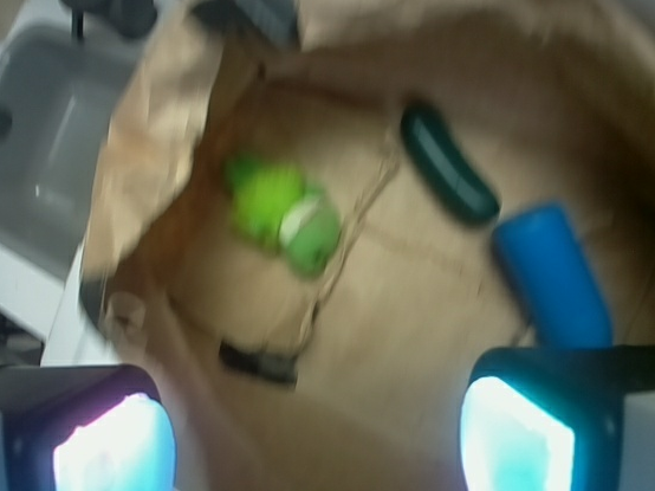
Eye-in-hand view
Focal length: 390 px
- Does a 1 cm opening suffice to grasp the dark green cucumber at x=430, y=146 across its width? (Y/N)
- N.
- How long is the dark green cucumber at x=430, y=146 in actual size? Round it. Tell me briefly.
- close to 7 cm
